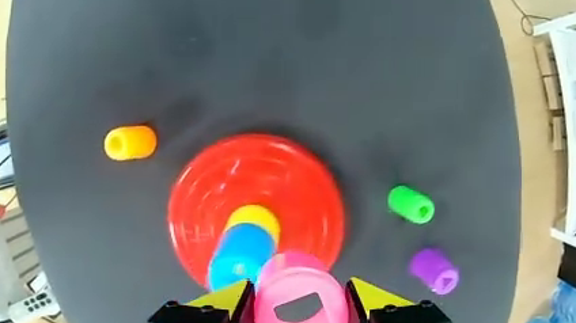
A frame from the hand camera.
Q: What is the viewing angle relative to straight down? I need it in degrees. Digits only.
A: 5
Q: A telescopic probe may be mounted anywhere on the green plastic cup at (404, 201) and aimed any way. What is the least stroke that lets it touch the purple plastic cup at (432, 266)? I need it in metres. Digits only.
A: 0.057
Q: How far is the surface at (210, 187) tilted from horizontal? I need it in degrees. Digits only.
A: 4
